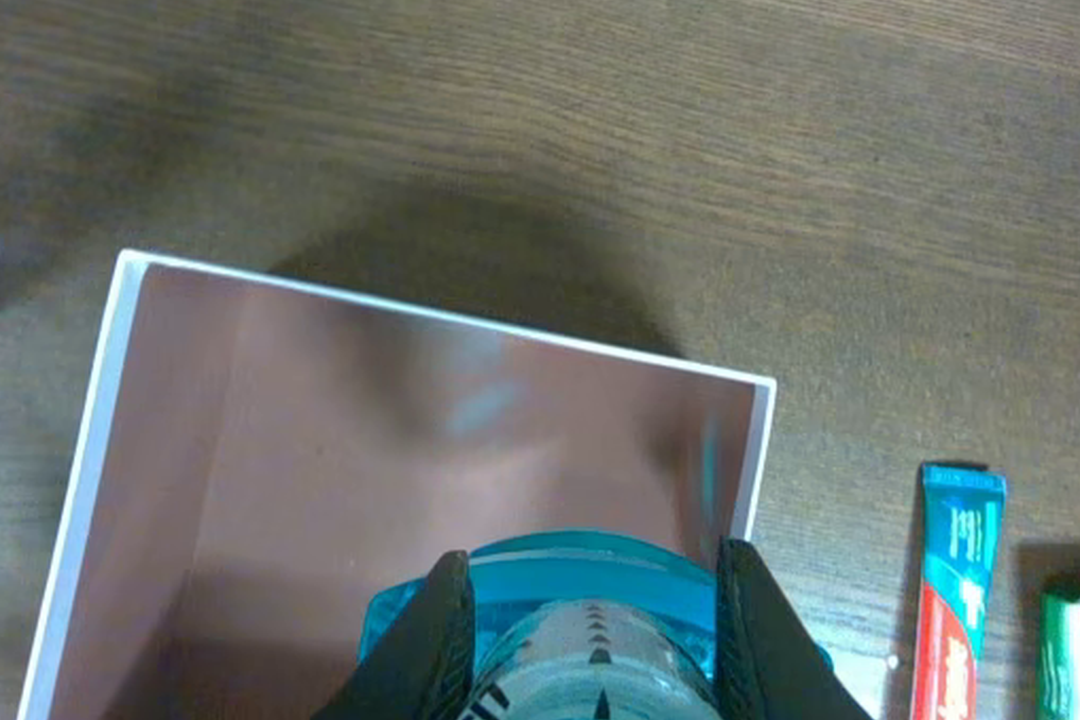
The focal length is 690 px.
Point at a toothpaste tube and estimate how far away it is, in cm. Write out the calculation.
Location: (962, 491)
Edge pixels: (922, 592), (985, 595)
Size in pixels = sqrt((985 - 922)^2 + (595 - 592)^2) = 63 px
Physical size: about 2.5 cm
Distance from the camera = focal length * physical size / size in pixels = 690 * 2.5 / 63 = 27.4 cm
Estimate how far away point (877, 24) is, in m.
0.304
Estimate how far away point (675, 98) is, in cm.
29.7
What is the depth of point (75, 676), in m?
0.198
